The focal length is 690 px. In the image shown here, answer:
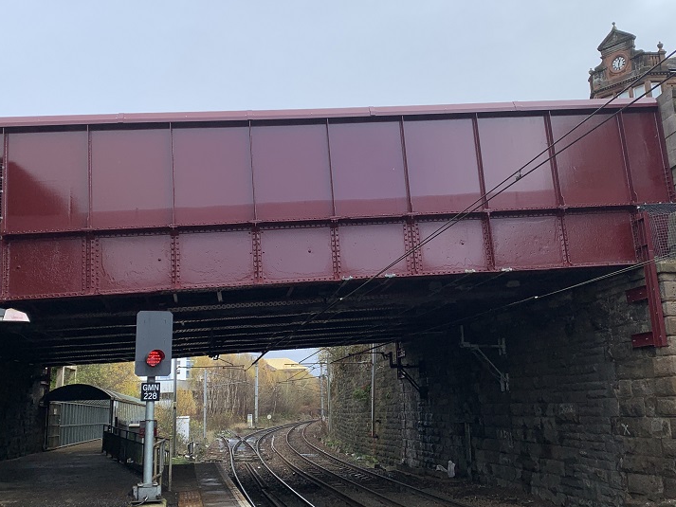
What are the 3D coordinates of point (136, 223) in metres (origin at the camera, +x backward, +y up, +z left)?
(-13.08, 0.58, 3.85)

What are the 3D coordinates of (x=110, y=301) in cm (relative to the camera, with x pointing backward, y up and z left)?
(-1507, -106, 499)

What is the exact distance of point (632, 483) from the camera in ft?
42.9

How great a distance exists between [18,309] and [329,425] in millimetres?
32935

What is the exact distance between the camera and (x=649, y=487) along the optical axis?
12641 mm

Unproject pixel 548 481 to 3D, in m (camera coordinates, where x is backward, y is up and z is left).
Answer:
(-16.40, -5.40, -4.97)

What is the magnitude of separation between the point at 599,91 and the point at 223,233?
4040 centimetres

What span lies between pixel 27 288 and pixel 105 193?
90.4 inches

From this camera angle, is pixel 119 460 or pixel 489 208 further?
pixel 119 460

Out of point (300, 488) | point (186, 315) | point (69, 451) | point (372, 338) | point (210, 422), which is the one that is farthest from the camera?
point (210, 422)

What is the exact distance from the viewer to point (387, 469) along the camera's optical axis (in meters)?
26.5

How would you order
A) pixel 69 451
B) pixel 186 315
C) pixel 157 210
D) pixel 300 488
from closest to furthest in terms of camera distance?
pixel 157 210 < pixel 186 315 < pixel 300 488 < pixel 69 451

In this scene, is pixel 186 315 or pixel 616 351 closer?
pixel 616 351

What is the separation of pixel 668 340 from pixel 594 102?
5.13 metres

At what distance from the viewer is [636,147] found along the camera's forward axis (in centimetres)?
1383

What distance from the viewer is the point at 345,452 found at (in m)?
36.5

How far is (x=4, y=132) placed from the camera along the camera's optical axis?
13333mm

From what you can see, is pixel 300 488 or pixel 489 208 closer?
pixel 489 208

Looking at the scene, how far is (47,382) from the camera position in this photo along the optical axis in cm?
3173

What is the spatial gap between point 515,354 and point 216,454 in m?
23.8

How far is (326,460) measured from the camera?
107ft

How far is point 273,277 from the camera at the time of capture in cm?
1323

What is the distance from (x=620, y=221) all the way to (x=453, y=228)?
331cm
